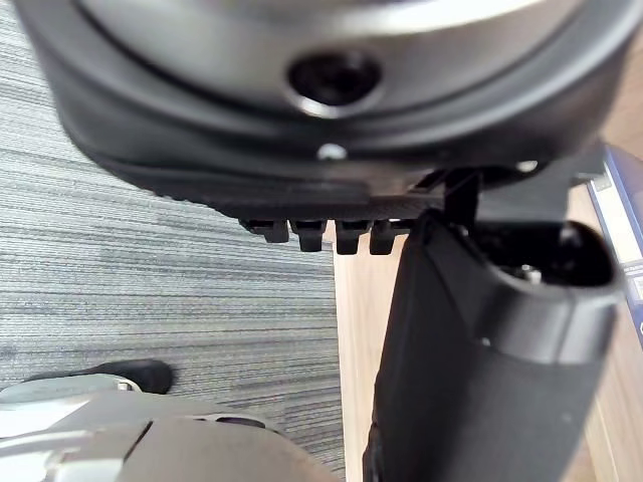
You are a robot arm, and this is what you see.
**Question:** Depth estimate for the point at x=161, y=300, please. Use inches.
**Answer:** Approximately 21.6 in.

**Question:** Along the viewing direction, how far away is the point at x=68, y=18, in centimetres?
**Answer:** Around 3.8 cm.

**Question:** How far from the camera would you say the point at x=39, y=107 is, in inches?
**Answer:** It's 21.0 in away.

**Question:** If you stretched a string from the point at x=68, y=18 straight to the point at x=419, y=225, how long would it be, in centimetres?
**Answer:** Roughly 6.9 cm.

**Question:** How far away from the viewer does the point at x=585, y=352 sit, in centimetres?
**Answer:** Roughly 4.5 cm from the viewpoint.

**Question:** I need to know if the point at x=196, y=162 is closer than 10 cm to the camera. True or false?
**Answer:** true

